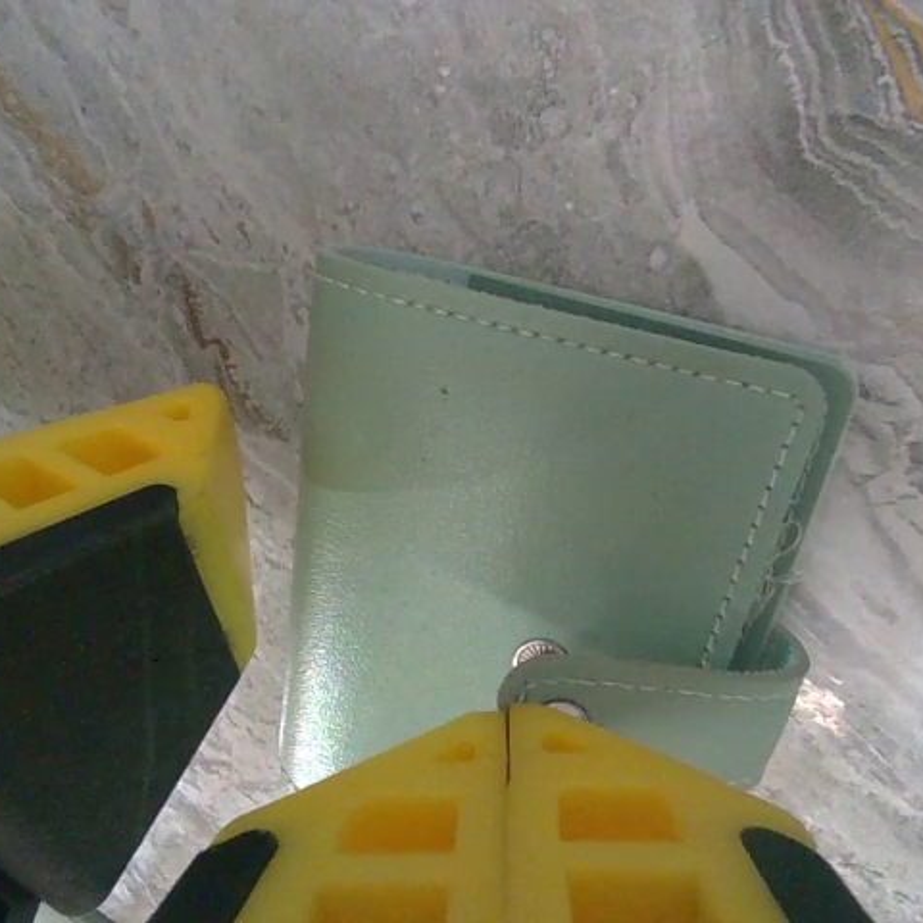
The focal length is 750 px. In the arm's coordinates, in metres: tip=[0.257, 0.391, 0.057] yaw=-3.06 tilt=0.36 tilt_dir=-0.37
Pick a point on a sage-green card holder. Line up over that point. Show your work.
Sage-green card holder: pixel (533, 481)
Spot straight below the gripper: (554, 651)
Gap right in the image ~ -0.003 m
Gap up in the image ~ 0.027 m
Image right, in the arm's axes = (cos(yaw), sin(yaw)) = (cos(-3.06), sin(-3.06)) = (-0.997, -0.082)
Image up, in the arm's axes = (-sin(yaw), cos(yaw)) = (0.082, -0.997)
Move = gap right * image right + gap up * image up = -0.003 * (-0.997, -0.082) + 0.027 * (0.082, -0.997) = (0.005, -0.027) m
Goal = tip + move = (0.257, 0.391) + (0.005, -0.027) = (0.262, 0.364) m
Length of the move = sqrt(0.005**2 + (-0.027)**2) = 0.027 m
Lined up already (within 0.02 m)? 0.027 >= 0.02, so no
